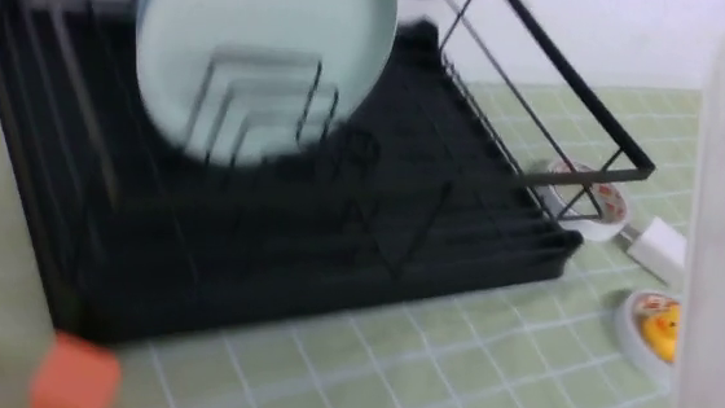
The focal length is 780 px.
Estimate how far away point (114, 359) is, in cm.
50.5
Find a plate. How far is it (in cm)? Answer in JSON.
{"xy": [268, 44], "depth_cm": 58.1}
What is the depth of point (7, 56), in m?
0.618
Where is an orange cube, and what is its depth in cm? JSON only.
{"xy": [73, 386], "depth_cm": 43.8}
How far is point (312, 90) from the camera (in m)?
0.623
